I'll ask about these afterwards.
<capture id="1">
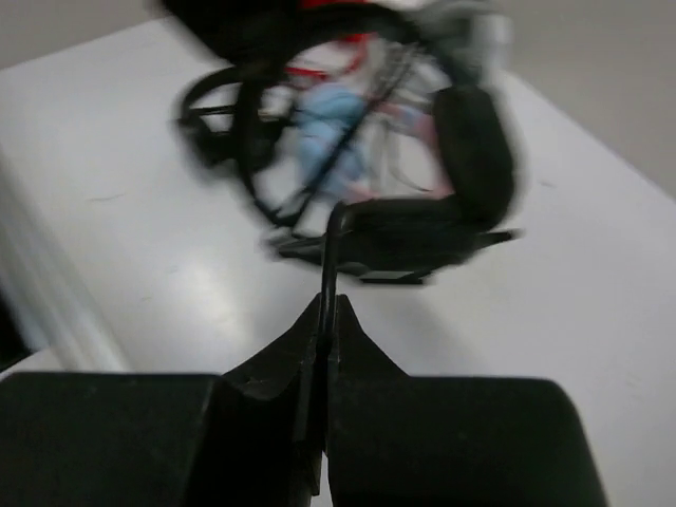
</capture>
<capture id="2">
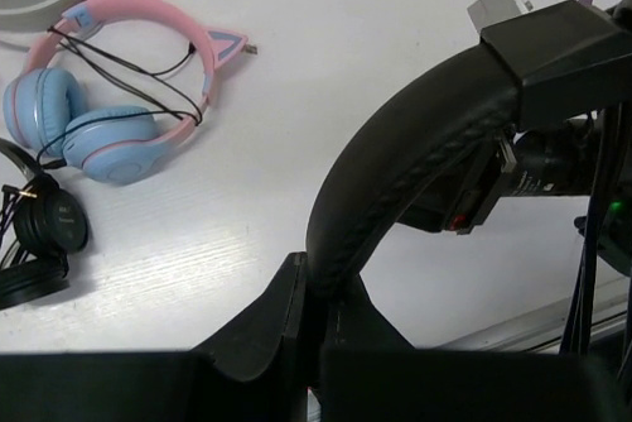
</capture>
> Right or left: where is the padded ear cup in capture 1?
Right.
